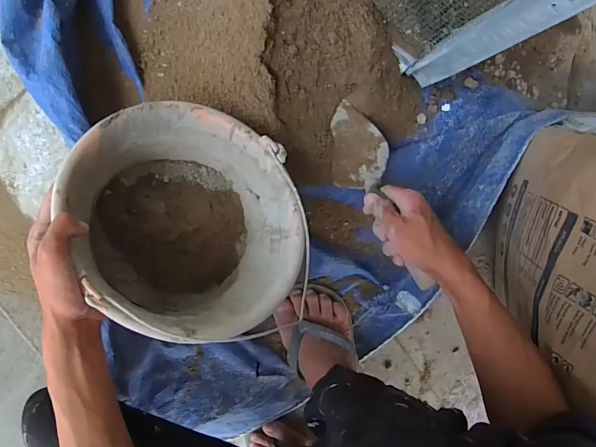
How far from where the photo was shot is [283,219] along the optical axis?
1.505 feet

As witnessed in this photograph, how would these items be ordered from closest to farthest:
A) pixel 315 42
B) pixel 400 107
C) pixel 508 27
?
pixel 508 27
pixel 315 42
pixel 400 107

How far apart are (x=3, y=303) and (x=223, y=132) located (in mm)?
481

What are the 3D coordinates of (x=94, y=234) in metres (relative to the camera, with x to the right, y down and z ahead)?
(-0.228, 0.015, 0.423)

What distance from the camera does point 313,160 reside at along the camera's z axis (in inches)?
20.70

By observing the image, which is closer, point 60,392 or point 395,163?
point 60,392

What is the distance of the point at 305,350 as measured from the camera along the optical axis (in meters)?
0.555

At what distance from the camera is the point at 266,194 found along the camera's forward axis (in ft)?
1.551

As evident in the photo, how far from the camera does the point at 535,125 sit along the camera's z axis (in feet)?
1.738

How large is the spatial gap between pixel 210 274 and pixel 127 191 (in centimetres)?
14.2

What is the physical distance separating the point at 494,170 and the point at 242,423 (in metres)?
0.544

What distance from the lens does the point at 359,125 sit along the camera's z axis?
52.6cm

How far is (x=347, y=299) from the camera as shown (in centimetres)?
60.8

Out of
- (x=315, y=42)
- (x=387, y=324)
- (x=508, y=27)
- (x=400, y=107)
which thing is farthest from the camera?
(x=387, y=324)

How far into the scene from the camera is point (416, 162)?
57.4 centimetres

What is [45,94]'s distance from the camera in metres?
0.393

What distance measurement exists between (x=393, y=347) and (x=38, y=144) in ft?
2.099

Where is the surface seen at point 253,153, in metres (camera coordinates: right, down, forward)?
(-0.050, -0.079, 0.460)

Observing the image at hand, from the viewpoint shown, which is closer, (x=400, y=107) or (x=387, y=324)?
(x=400, y=107)

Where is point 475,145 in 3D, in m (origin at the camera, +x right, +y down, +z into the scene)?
(0.277, -0.117, 0.586)

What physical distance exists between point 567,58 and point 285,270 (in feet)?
1.891

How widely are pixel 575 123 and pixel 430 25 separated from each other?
368 millimetres

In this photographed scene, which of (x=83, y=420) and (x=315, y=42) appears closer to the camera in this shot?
(x=83, y=420)
